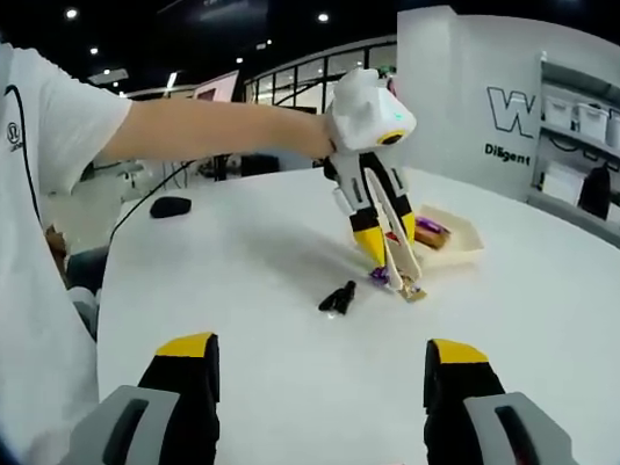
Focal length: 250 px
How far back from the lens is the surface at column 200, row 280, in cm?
26.9 centimetres
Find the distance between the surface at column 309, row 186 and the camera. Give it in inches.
26.6 inches
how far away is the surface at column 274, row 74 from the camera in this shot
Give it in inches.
181.4 inches
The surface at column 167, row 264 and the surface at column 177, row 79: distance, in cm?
560.4 centimetres
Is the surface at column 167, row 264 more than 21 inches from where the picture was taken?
nope
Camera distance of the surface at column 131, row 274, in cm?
26.4 centimetres
